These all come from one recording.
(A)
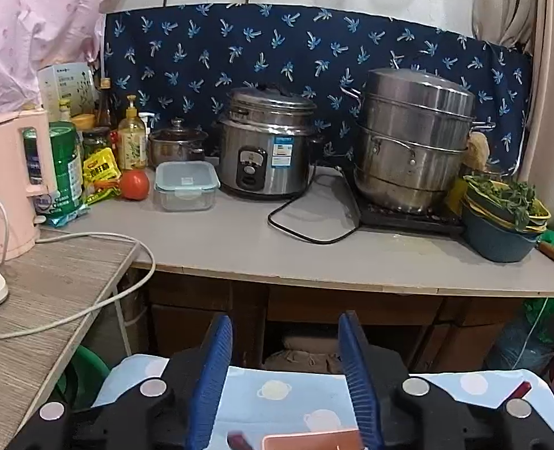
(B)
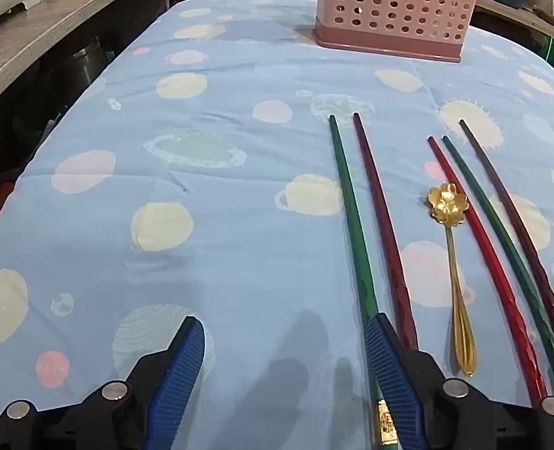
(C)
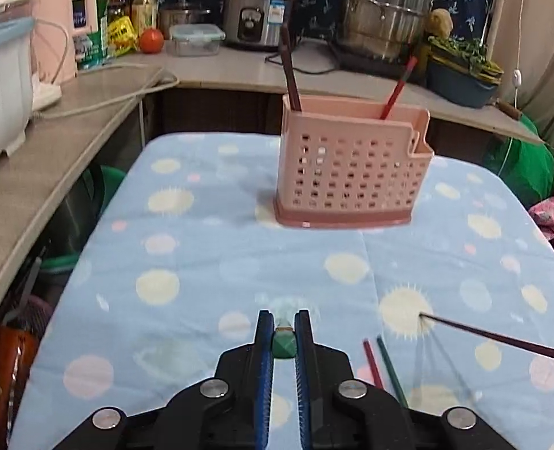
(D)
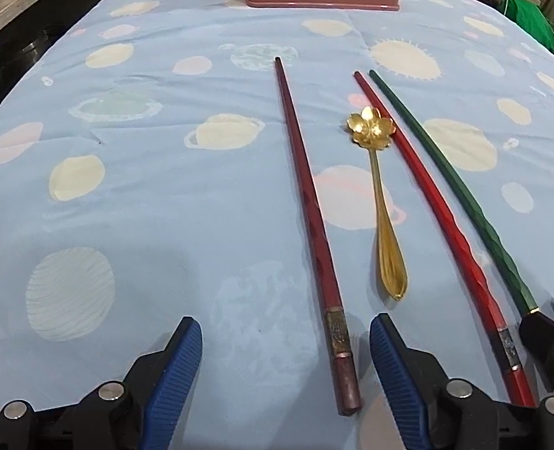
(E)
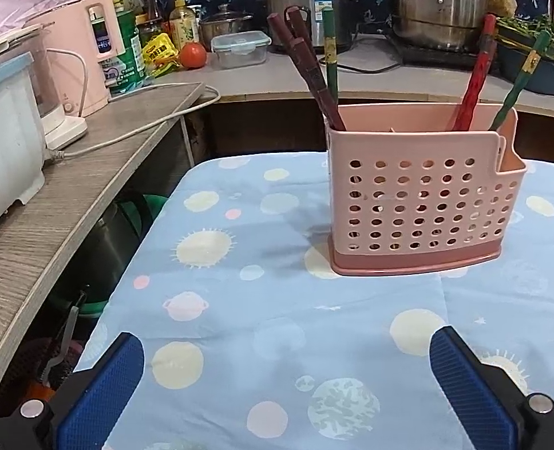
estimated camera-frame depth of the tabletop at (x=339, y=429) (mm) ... 217
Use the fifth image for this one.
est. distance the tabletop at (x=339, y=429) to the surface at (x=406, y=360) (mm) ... 78
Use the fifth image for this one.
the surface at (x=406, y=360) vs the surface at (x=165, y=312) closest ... surface at (x=406, y=360)
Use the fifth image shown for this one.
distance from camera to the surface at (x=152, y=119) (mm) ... 536
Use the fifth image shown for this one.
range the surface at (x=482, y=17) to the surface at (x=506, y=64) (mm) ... 141
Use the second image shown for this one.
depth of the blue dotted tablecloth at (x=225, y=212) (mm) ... 196
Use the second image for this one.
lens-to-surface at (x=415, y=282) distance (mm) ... 172
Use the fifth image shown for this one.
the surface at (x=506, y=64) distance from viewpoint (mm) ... 692
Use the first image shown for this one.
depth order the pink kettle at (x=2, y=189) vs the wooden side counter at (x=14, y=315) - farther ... pink kettle
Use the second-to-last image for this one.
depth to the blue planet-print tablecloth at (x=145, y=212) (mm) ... 160
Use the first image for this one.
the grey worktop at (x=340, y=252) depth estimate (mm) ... 707
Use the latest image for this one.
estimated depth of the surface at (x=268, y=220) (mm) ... 409
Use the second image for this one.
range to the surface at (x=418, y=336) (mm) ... 153
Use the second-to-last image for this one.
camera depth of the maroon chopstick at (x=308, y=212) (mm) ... 162
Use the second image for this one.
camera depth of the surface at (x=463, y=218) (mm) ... 200
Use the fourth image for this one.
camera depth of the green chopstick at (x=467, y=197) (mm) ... 169
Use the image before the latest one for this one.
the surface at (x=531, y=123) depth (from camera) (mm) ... 226
